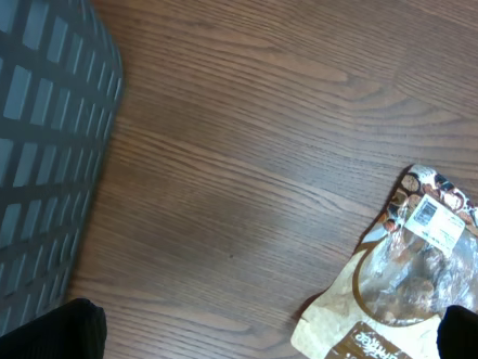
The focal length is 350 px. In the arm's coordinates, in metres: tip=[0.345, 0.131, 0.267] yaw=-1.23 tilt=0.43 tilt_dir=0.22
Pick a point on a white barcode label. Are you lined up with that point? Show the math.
White barcode label: pixel (435, 223)
Going straight down, the gripper lands at: (253, 220)
Error right in the image: about 0.179 m
Error up in the image: about 0.001 m
Image right, in the arm's axes = (cos(yaw), sin(yaw)) = (cos(-1.23), sin(-1.23)) = (0.334, -0.942)
Image up, in the arm's axes = (-sin(yaw), cos(yaw)) = (0.942, 0.334)
Move = error right * image right + error up * image up = 0.179 * (0.334, -0.942) + 0.001 * (0.942, 0.334) = (0.061, -0.168) m
Target = tip + move = (0.345, 0.131) + (0.061, -0.168) = (0.406, -0.037) m
Length of the move = sqrt(0.061^2 + (-0.168)^2) = 0.179 m
Lined up (within 0.02 m)? 0.179 >= 0.02, so no
